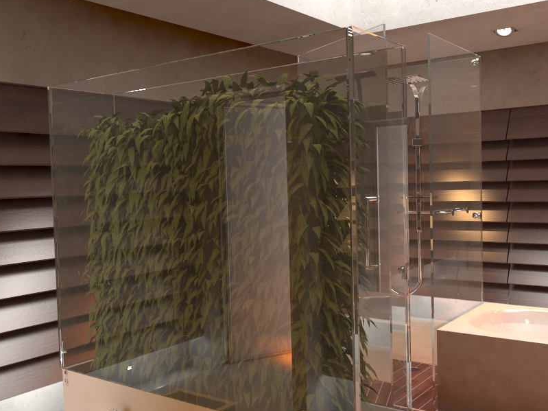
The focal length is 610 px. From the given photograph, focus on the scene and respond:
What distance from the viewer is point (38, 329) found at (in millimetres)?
3665

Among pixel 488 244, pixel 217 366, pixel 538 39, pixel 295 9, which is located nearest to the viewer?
pixel 217 366

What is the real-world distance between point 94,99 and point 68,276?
75cm

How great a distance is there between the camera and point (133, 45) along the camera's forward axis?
4262 millimetres

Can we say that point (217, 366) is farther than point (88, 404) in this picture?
No

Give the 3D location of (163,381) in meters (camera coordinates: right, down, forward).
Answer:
(-0.40, 0.64, 2.21)

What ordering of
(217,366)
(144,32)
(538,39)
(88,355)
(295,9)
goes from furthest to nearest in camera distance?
(538,39)
(144,32)
(295,9)
(88,355)
(217,366)

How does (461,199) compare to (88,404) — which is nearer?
(88,404)

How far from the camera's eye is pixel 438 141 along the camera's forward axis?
359 centimetres

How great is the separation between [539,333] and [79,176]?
2867 millimetres

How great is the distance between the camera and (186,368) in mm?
2138

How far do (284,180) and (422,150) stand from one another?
9.31ft

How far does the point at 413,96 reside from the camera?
4.48 meters

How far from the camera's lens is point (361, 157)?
1731 mm

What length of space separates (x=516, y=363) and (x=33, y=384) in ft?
9.02

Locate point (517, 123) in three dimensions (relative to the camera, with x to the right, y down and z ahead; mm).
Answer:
(2222, -744, 5591)

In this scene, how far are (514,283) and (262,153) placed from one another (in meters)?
4.42

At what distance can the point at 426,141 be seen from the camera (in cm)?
444

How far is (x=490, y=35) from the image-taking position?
489 centimetres

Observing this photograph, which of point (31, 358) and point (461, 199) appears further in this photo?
point (461, 199)

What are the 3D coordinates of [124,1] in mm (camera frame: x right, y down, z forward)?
(-910, -1239, 3697)

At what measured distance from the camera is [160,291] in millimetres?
2200

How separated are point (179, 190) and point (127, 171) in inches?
11.0
